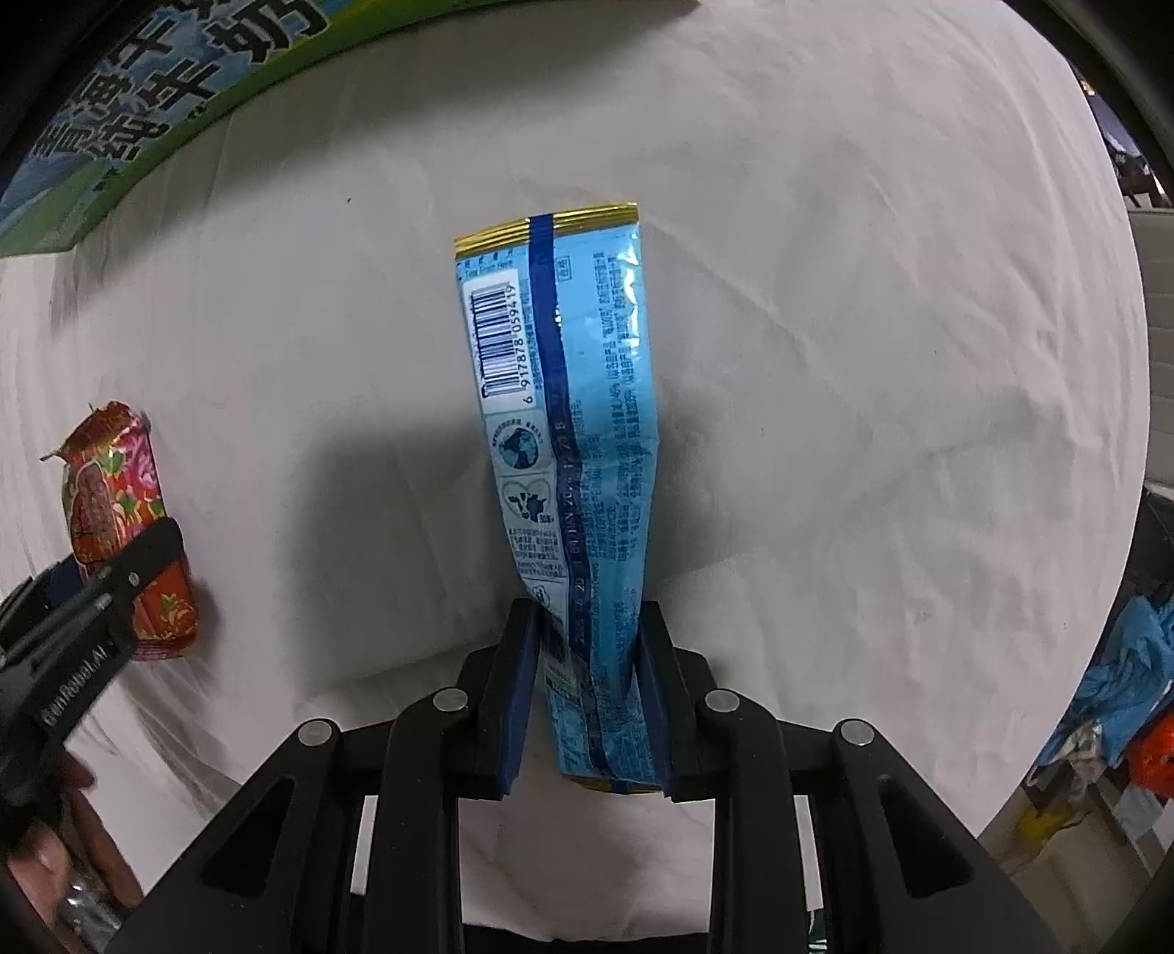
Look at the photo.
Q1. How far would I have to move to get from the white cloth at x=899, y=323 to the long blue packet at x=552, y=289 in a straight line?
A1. 10.6 cm

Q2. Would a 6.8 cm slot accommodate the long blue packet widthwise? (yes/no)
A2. yes

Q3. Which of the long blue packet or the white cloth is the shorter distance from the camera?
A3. the long blue packet

